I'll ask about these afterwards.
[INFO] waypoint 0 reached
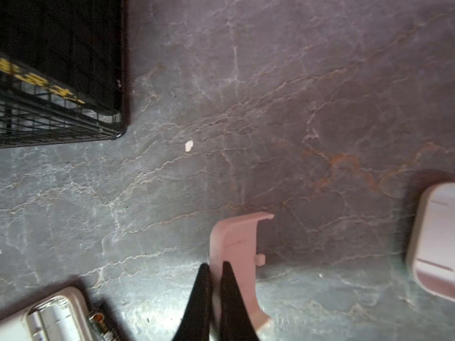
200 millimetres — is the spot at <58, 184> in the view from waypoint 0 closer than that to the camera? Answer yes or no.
yes
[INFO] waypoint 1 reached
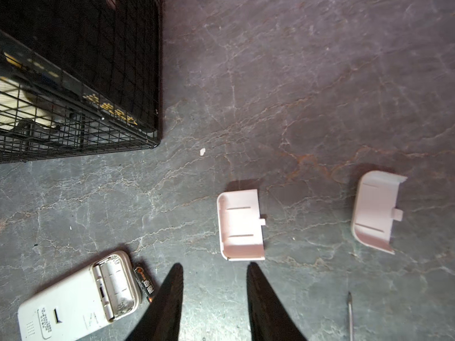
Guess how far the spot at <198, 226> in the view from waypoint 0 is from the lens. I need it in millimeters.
The depth of the spot at <198, 226> in the view from waypoint 0 is 128 millimetres.
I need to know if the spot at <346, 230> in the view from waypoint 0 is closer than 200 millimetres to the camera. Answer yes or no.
yes
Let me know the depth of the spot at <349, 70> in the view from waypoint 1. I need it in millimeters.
Looking through the camera, the spot at <349, 70> in the view from waypoint 1 is about 183 millimetres away.
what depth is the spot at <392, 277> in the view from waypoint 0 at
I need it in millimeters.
The distance between the lens and the spot at <392, 277> in the view from waypoint 0 is 120 millimetres.
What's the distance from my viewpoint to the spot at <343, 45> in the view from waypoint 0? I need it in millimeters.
Measured from the camera, the spot at <343, 45> in the view from waypoint 0 is 125 millimetres away.
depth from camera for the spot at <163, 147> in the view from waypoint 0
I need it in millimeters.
The estimated depth of the spot at <163, 147> in the view from waypoint 0 from the camera is 131 millimetres.
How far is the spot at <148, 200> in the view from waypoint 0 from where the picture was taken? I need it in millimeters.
By my estimate, the spot at <148, 200> in the view from waypoint 0 is 131 millimetres from the camera.
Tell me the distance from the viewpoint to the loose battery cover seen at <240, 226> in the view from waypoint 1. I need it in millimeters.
From where the picture was taken, the loose battery cover seen at <240, 226> in the view from waypoint 1 is about 176 millimetres away.
